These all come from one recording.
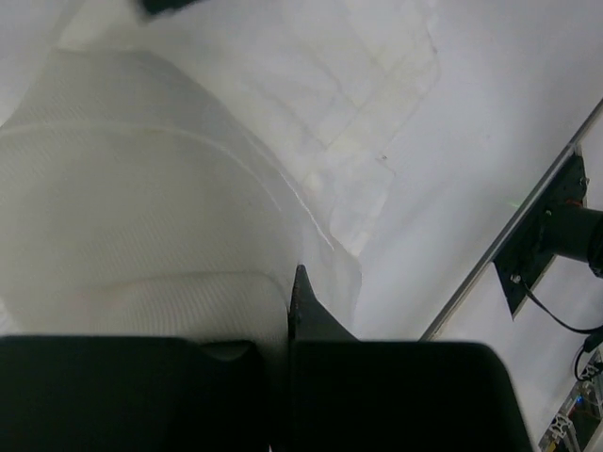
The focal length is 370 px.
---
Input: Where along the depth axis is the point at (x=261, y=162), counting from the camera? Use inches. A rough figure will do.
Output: 9 inches
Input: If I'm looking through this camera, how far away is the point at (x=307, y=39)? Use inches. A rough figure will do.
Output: 9 inches
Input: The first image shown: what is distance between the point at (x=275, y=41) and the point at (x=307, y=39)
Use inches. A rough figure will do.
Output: 1 inch
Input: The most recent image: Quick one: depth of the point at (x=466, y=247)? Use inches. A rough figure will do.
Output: 16 inches
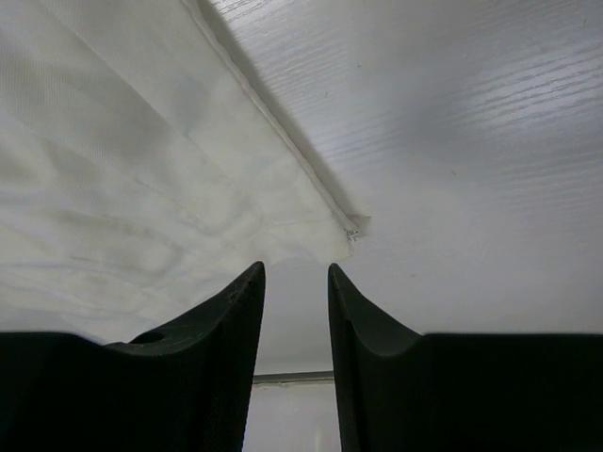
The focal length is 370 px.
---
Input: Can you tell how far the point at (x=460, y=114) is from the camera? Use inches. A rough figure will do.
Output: 7 inches
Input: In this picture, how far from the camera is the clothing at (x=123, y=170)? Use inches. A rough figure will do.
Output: 9 inches
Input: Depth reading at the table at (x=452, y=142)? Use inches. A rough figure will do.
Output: 8 inches
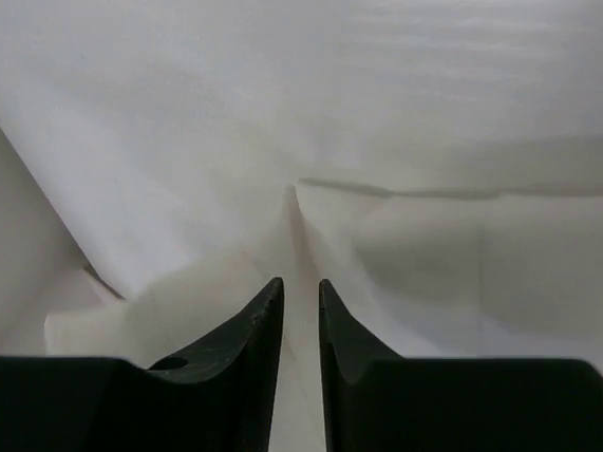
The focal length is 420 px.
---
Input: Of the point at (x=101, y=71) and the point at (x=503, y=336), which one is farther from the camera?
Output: the point at (x=101, y=71)
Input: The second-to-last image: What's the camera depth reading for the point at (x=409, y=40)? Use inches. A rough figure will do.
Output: 6 inches
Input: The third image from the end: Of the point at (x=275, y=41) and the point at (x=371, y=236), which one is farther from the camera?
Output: the point at (x=371, y=236)
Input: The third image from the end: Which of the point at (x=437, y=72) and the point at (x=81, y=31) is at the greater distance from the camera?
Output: the point at (x=437, y=72)
